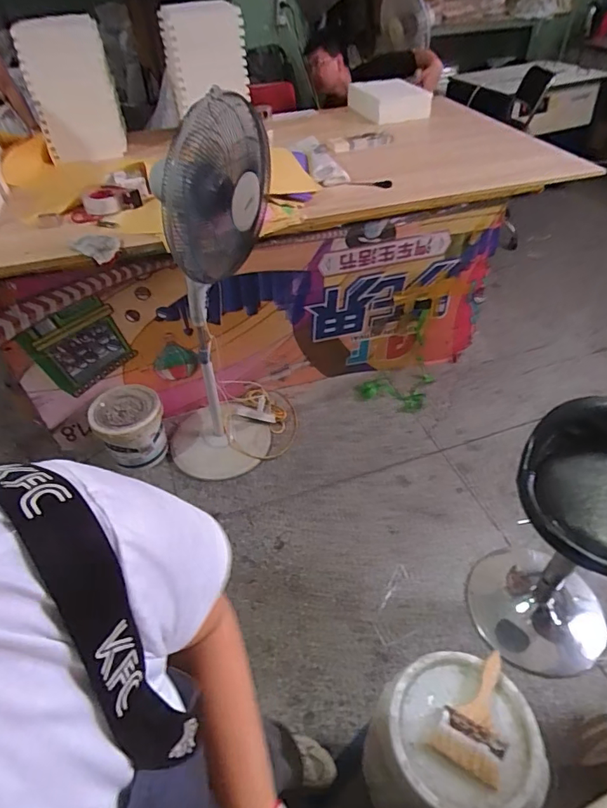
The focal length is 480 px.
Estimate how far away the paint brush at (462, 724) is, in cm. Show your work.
Edges: (492, 651), (493, 789)
True span parallel to the image plane ~ 23.3 cm
Apparent span = sqrt((493 - 492)**2 + (789 - 651)**2) = 138 px
Depth = focal length * true span / apparent span = 480 * 23.3 / 138 = 81.0 cm
